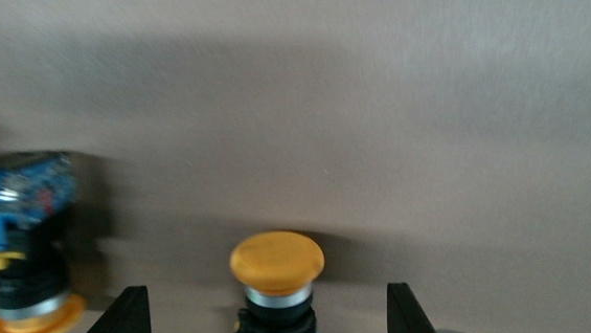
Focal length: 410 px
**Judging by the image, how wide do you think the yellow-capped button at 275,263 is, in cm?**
about 3.8 cm

